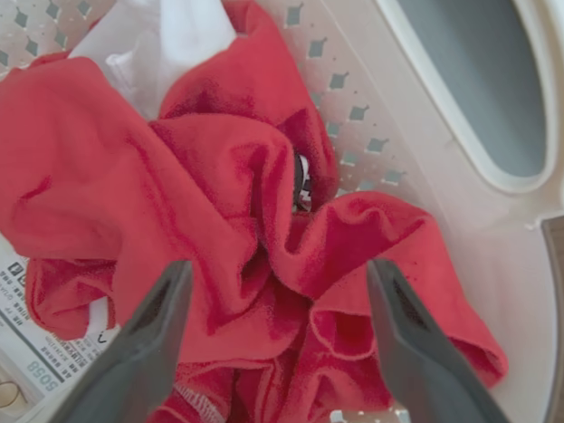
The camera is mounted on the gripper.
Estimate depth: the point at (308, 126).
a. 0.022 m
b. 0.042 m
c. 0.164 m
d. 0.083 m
c
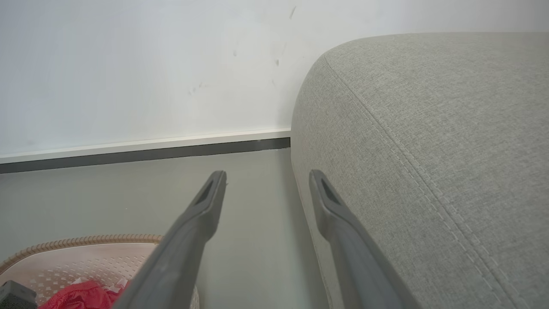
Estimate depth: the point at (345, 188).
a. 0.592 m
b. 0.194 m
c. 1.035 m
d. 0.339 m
b
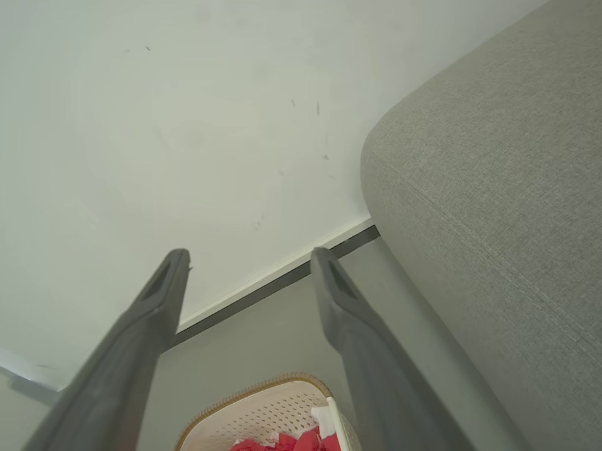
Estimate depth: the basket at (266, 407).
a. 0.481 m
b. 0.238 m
a
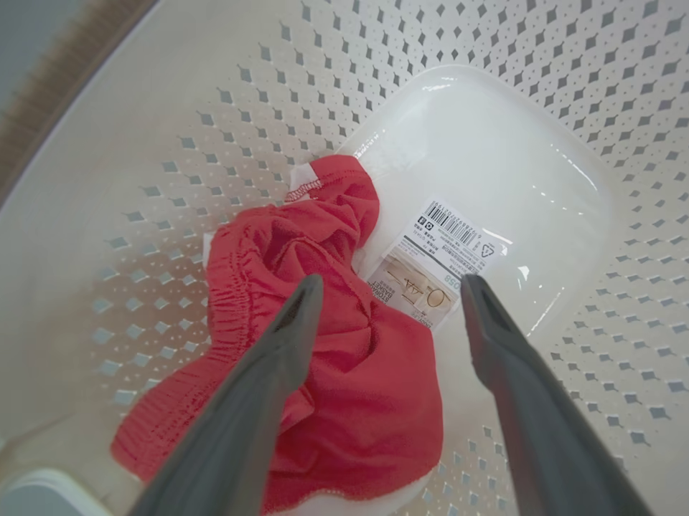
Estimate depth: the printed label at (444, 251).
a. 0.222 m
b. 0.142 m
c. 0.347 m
a
